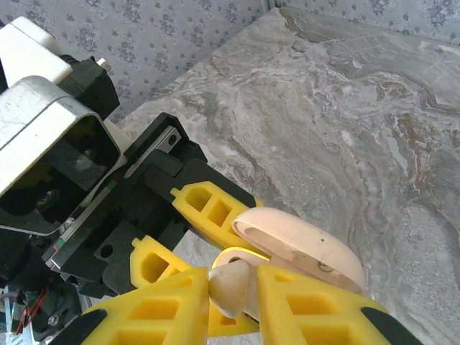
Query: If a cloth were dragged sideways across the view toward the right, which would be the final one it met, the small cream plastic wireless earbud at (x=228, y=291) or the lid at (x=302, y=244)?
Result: the lid
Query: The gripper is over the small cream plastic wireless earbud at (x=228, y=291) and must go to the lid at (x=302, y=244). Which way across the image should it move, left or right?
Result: right
